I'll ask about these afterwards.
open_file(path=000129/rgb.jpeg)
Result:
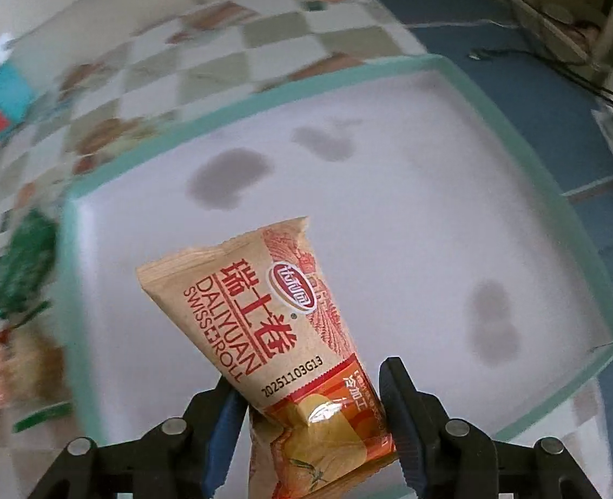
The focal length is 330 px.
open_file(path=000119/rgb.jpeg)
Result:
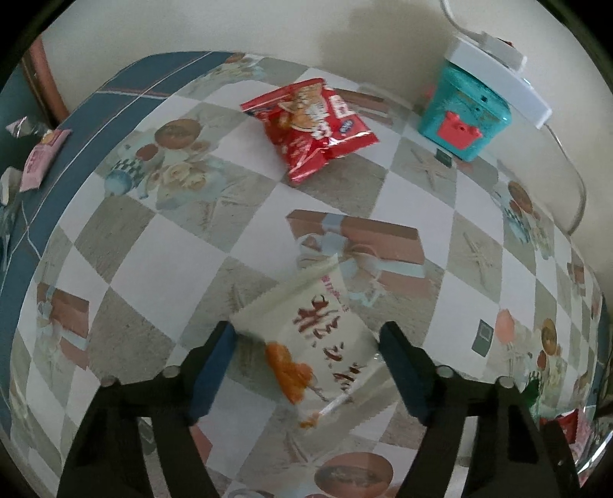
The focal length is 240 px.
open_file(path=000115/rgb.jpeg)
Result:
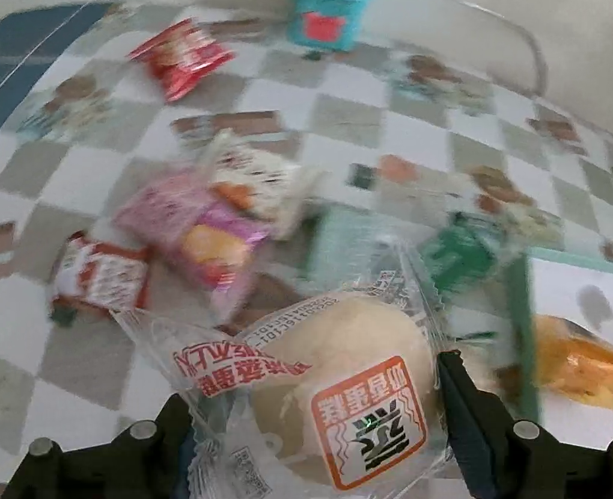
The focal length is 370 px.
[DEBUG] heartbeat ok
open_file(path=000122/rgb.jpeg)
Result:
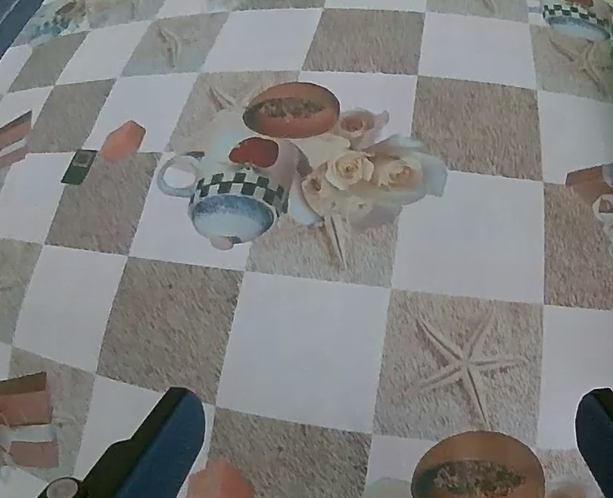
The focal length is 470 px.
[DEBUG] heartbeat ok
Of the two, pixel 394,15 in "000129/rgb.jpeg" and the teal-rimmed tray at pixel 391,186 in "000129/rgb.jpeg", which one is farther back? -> Pixel 394,15 in "000129/rgb.jpeg".
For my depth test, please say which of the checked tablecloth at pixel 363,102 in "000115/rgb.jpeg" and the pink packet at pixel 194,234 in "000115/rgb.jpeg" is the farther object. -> The checked tablecloth.
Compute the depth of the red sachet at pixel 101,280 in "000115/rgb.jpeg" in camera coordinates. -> Approx. 20.0 cm.
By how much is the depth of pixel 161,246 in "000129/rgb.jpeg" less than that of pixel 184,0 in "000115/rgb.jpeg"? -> 19.9 cm.
